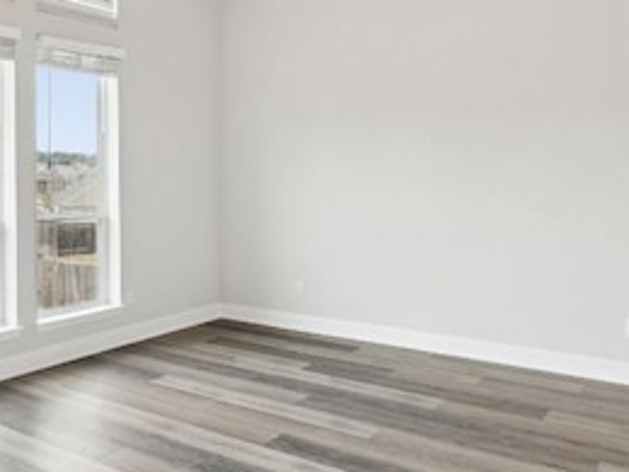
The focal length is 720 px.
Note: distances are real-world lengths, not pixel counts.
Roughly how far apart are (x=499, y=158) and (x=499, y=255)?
0.69 meters

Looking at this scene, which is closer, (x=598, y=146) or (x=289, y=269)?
(x=598, y=146)

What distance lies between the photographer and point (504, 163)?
5.51 m

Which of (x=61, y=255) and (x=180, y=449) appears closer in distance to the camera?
(x=180, y=449)

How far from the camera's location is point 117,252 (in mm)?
5485

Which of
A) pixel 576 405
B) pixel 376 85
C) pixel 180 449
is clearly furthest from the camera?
pixel 376 85

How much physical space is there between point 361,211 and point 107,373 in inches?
94.8

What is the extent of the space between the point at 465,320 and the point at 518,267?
55 cm

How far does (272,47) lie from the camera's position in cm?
620

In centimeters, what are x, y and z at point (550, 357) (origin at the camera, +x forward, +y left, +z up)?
(549, -151, -79)

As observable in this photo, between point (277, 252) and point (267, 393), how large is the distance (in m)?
1.95

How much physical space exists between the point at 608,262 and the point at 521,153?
2.89ft

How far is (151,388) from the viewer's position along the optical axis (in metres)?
4.53

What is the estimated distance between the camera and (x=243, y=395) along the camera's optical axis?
4507 millimetres

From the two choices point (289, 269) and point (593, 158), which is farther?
point (289, 269)

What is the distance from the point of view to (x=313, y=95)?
239 inches

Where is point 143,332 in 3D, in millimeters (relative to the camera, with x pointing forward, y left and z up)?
(5775, 1408, -789)

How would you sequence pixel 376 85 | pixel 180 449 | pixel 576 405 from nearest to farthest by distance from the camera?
pixel 180 449, pixel 576 405, pixel 376 85

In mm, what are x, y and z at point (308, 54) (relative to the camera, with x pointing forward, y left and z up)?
(6065, 81, 1533)

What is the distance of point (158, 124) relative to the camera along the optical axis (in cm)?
580

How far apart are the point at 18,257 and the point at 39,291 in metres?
0.39

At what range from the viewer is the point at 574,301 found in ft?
17.7

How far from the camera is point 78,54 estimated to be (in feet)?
16.1
